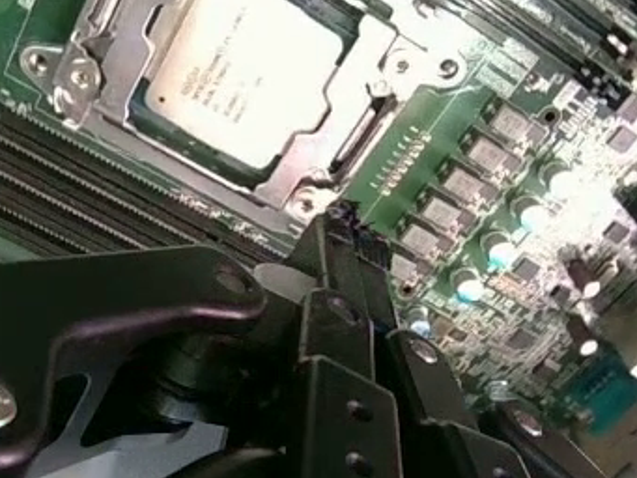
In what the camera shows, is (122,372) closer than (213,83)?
Yes

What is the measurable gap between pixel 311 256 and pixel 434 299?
0.308 feet

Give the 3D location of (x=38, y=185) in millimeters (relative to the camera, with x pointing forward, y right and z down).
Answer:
(212, -81, -15)

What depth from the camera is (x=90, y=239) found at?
22.1 centimetres

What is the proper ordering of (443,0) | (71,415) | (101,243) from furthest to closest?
1. (101,243)
2. (443,0)
3. (71,415)

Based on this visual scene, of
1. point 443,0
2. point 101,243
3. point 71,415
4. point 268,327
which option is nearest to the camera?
point 71,415

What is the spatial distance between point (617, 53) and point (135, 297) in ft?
0.482

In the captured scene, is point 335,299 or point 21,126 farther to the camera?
point 21,126

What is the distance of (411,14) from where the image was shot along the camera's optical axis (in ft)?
0.638

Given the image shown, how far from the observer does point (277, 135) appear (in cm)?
20.2

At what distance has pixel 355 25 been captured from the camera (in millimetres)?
194

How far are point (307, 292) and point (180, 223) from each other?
9.7cm

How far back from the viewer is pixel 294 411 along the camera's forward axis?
3.64 inches

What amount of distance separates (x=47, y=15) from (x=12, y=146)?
3.8cm

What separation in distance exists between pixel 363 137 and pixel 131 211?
7.1cm

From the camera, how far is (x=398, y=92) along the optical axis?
200 millimetres

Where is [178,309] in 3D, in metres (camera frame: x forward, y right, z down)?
(0.099, -0.019, 0.010)

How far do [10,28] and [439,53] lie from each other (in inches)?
4.44

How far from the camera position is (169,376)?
105mm

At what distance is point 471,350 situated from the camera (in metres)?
0.246

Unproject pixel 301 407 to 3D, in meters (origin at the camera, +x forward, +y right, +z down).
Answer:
(0.090, -0.002, 0.021)

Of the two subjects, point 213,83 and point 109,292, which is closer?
point 109,292

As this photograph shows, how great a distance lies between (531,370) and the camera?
250 mm
